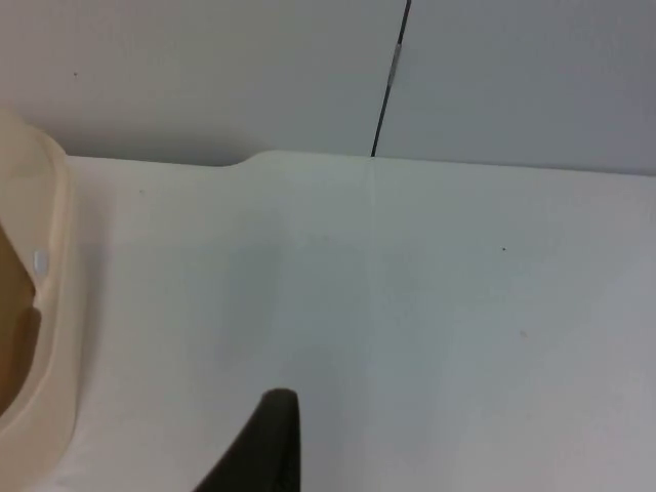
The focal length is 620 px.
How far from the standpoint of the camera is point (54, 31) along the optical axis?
0.534m

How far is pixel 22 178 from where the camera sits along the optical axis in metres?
0.393

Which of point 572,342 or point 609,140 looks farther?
point 609,140

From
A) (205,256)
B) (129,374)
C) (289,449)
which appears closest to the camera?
(289,449)

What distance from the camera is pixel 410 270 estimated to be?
1.948 feet

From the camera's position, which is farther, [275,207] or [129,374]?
[275,207]

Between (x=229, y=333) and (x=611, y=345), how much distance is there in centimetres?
34.2

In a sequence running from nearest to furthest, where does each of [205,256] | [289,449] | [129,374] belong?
1. [289,449]
2. [129,374]
3. [205,256]

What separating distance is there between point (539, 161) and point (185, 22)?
0.388m

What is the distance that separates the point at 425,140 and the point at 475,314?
191 mm

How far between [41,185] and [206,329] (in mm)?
184

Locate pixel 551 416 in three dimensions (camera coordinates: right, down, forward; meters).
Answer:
(0.187, 0.127, 0.524)

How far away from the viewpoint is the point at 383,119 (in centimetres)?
61.8

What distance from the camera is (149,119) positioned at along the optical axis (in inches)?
24.60

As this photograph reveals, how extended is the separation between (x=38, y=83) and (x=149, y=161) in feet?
0.394

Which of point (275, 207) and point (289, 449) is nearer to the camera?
point (289, 449)

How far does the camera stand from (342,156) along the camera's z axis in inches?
26.27

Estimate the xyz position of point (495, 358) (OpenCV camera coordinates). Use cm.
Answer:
(14.8, 8.3, 54.9)

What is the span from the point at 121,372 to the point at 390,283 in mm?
247

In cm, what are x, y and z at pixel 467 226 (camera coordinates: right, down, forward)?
(14.2, -3.8, 63.1)

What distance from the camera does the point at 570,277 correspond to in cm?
60.7

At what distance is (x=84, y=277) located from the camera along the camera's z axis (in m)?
0.537

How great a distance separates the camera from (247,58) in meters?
0.555
